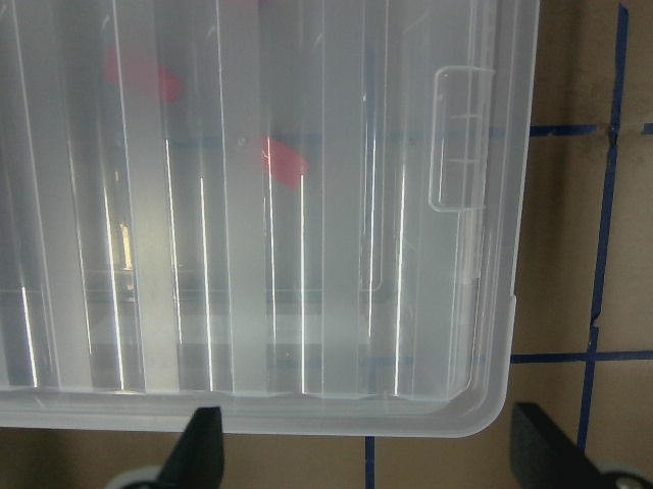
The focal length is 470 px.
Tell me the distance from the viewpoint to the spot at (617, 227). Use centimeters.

About 47.8 cm from the camera.

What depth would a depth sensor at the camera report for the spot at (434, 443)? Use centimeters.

Depth: 52.9 cm.

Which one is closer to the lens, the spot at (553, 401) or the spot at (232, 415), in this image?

The spot at (232, 415), I think.

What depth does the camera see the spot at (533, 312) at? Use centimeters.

It's 49.8 cm away.

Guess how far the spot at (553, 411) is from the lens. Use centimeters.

Looks like 52.1 cm.

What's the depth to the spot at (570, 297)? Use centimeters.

It's 49.4 cm away.

